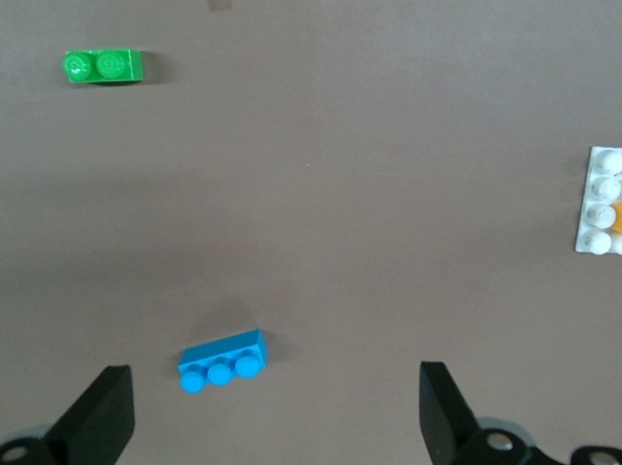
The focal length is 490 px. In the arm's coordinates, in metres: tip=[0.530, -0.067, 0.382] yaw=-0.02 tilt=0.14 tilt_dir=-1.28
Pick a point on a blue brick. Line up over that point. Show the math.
Blue brick: at (214, 361)
Going straight down, the gripper lands at: (285, 169)
Error right in the image ≈ -0.085 m
Error up in the image ≈ -0.210 m
Image right, in the arm's axes = (cos(yaw), sin(yaw)) = (cos(-0.02), sin(-0.02)) = (1.000, -0.020)
Image up, in the arm's axes = (-sin(yaw), cos(yaw)) = (0.020, 1.000)
Move = error right × image right + error up × image up = -0.085 × (1.000, -0.020) + (-0.210) × (0.020, 1.000) = (-0.089, -0.208) m
Goal = tip + move = (0.530, -0.067) + (-0.089, -0.208) = (0.441, -0.275) m
Length of the move = √((-0.089)² + (-0.208)²) = 0.226 m
Lined up before moving (within 0.02 m)? 0.226 ≥ 0.02, so no
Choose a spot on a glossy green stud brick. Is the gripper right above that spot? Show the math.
Glossy green stud brick: at (107, 65)
Going straight down, the gripper lands at: (285, 169)
Error right in the image ≈ -0.167 m
Error up in the image ≈ 0.115 m
Image right, in the arm's axes = (cos(yaw), sin(yaw)) = (cos(-0.02), sin(-0.02)) = (1.000, -0.020)
Image up, in the arm's axes = (-sin(yaw), cos(yaw)) = (0.020, 1.000)
Move = error right × image right + error up × image up = -0.167 × (1.000, -0.020) + 0.115 × (0.020, 1.000) = (-0.165, 0.118) m
Goal = tip + move = (0.530, -0.067) + (-0.165, 0.118) = (0.365, 0.051) m
Length of the move = √((-0.165)² + 0.118²) = 0.203 m
Lined up (within 0.02 m)? 0.203 ≥ 0.02, so no
